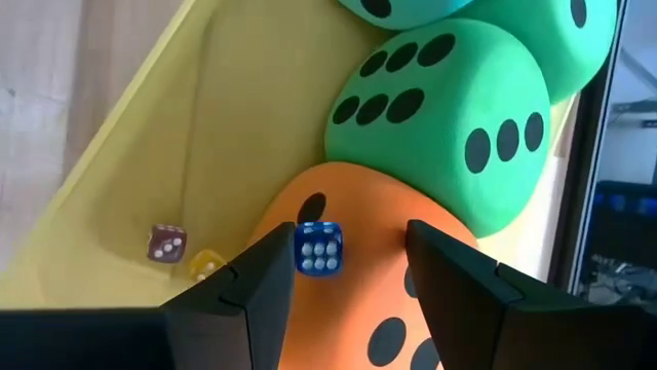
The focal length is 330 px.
camera range to the small red die at <163, 244>: 144 mm
range to the small blue die at <319, 248>: 101 mm
camera depth of the orange-red die at <339, 307>: 107 mm
point <462, 188> depth (from camera): 128 mm
point <163, 241> depth: 144 mm
point <25, 147> vs point <575, 24> nearer camera: Point <25, 147>
